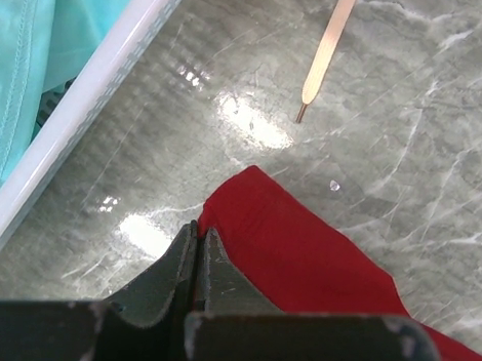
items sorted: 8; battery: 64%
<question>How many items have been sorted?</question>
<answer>8 items have been sorted.</answer>
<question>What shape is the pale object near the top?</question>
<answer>It is long and thin, narrowing to a dark tip.</answer>
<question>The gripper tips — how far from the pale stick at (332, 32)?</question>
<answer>185 mm</answer>
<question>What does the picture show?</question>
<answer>A dark gripper holds a piece of red fabric over a grey marbled surface, with a pale stick and a white-edged container of turquoise material nearby.</answer>
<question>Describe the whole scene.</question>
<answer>A dark gripper reaches in from the bottom and pinches a red cloth above a shiny grey surface with pale marble-like veins. A thin pale stick with a dark tip lies near the top. In the upper left is a white edge, apparently of a bin, with turquoise material beyond it.</answer>
